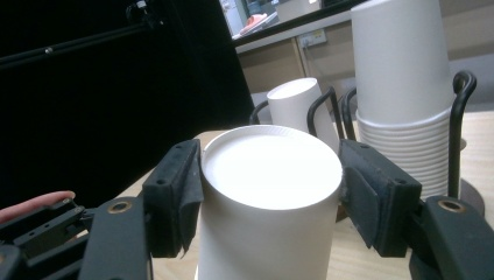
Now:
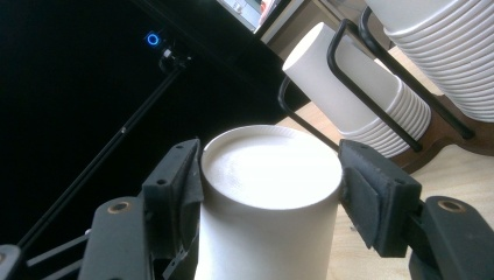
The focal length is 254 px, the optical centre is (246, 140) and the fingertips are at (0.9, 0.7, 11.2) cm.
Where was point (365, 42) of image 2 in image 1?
[342, 115]
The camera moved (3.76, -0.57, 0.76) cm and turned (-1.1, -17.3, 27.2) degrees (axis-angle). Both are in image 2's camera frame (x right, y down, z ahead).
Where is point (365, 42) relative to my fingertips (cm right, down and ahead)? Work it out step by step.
Match in image 1: (342, 115)
Lens distortion: small
With the camera's turn undone = (342, 115) rotated by (1.1, 17.3, -27.2) degrees = (412, 37)
Shift in x = 412 - 365 = 47 px
Pixels from centre = 412 - 246 = 166 px
Depth = (focal length · move right - pixels from centre · move ahead) / shift = (254 · 3.76 - 166 · 0.76) / 47 = (955.04 - 126.16) / 47 = 828.88 / 47 = 17.6 cm
Right of the camera = (x - centre x) · depth / focal length = (365 - 246) · 17.6 / 254 = 8.2 cm
Down from the camera = (y - centre y) · depth / focal length = (42 - 140) · 17.6 / 254 = -6.8 cm
Offset = (right, down, depth) - fingertips = (8.2, -6.8, 17.6) - (0.9, 0.7, 11.2) = (7.3, -7.5, 6.4) cm
Between the fingers? no
